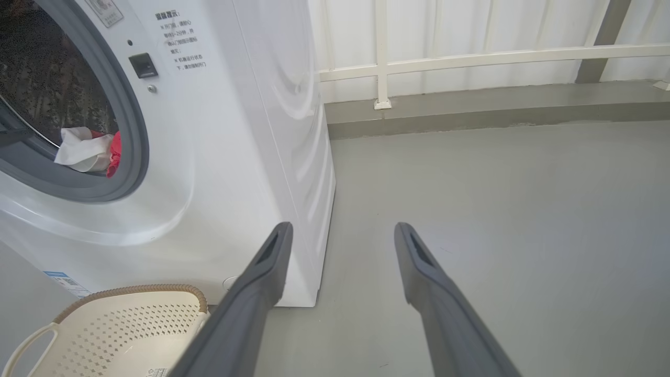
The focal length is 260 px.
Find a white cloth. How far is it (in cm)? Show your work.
Position in the image: (85, 153)
Edges: (61, 144), (110, 155)
Span in the image = √((110 − 61)² + (155 − 144)²) = 50 px
Real span ≈ 7.3 cm
Distance from the camera = focal length × real span ÷ span in the image = 260 × 7.3 ÷ 50 = 38.0 cm
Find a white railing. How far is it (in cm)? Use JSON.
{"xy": [589, 51], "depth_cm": 80.6}
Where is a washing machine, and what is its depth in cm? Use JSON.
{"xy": [201, 64], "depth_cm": 21.3}
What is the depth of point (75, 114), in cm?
43.8
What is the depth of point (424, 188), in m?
0.695
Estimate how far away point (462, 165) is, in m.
0.747
